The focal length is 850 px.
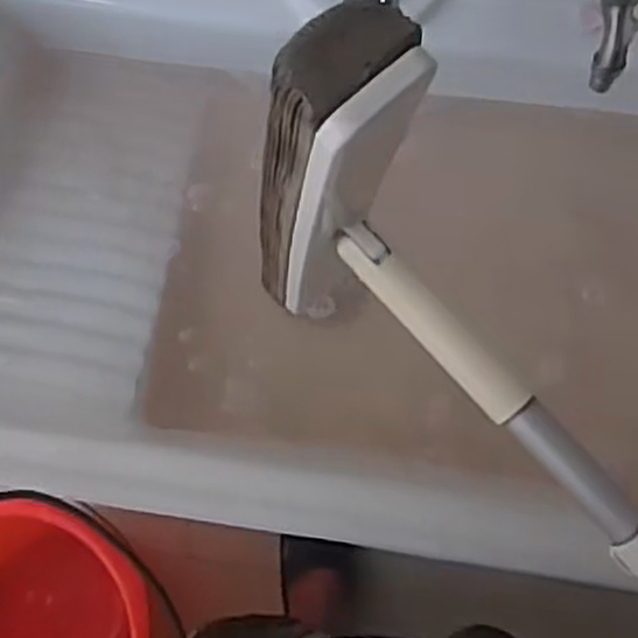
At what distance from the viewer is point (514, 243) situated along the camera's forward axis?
0.745m

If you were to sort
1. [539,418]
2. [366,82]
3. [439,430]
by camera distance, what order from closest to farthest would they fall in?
1. [366,82]
2. [539,418]
3. [439,430]

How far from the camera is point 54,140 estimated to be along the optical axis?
32.47 inches

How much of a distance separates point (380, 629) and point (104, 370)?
758mm

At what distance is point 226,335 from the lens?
82.7 cm

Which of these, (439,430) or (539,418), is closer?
(539,418)

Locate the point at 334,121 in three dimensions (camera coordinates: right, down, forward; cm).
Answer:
(0.5, -7.2, 30.2)

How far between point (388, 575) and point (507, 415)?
99.4 cm

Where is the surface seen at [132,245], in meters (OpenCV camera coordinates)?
(-0.188, -0.075, 0.844)

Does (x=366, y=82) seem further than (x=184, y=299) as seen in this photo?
No

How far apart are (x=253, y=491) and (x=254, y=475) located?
0.014m

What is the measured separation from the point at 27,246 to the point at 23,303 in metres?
0.057

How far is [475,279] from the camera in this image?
0.754m

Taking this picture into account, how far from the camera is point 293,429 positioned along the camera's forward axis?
2.677 feet

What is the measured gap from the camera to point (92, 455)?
79.0cm

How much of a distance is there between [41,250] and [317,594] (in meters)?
0.810

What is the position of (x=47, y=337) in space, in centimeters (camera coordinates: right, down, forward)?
(-26.0, 1.5, 81.3)

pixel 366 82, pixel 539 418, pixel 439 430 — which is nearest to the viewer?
pixel 366 82

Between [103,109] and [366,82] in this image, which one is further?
[103,109]

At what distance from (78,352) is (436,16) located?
0.459m

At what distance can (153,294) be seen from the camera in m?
0.821

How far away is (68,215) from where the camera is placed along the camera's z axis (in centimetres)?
83.5

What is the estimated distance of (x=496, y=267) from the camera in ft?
2.450
